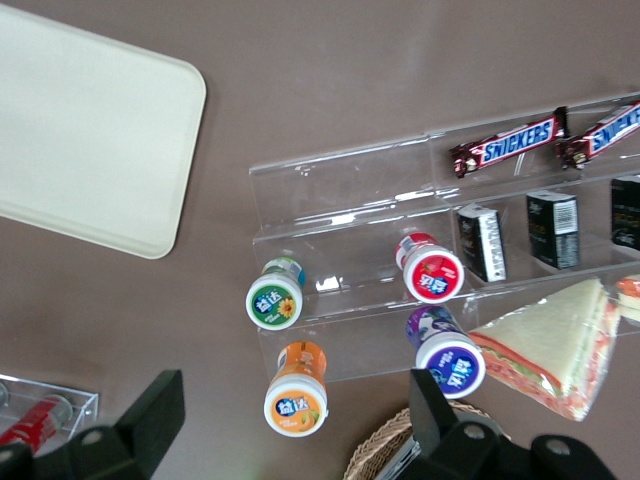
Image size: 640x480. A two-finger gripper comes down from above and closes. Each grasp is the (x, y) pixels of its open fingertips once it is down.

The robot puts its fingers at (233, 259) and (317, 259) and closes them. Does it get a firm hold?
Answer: No

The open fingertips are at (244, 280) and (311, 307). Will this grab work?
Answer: Yes

